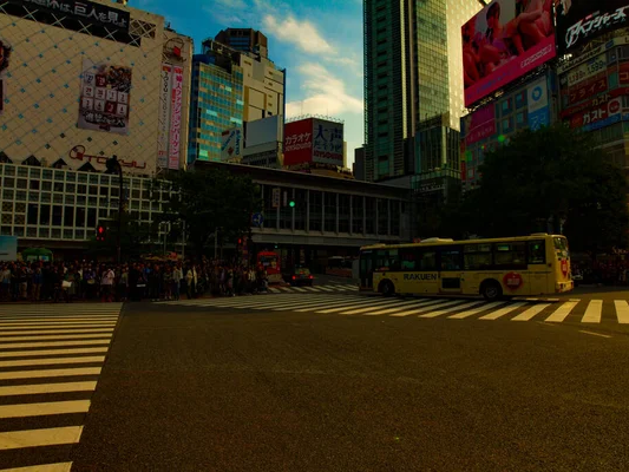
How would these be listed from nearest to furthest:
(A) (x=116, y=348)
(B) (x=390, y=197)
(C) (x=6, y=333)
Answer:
1. (A) (x=116, y=348)
2. (C) (x=6, y=333)
3. (B) (x=390, y=197)

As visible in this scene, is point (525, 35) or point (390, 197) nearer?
point (525, 35)

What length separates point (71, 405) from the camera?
463cm

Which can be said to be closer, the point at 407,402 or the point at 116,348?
the point at 407,402

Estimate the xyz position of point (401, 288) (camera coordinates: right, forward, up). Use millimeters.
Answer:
(4485, 22552, -2699)

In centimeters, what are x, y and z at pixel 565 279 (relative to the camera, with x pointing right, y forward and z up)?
(1041, 1820, -179)

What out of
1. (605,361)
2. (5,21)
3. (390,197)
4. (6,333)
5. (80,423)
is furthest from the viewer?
(390,197)

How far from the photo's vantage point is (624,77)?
43104mm

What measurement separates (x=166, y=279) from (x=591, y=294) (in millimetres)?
21242

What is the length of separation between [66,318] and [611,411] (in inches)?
511

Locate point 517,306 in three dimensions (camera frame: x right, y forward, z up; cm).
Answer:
(766, 1657, -265)

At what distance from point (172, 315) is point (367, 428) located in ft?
36.1

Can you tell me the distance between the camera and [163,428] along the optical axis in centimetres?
391

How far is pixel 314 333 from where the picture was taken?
968 centimetres

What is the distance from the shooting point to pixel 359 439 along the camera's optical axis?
3.65 m

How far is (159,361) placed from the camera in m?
6.74

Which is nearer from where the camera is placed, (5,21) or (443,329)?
(443,329)

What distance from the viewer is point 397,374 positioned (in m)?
5.88

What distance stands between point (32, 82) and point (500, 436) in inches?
2519

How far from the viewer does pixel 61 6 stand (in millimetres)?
55275

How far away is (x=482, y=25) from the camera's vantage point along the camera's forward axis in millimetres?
62222

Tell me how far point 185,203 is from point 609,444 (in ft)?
101

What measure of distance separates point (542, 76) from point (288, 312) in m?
53.3
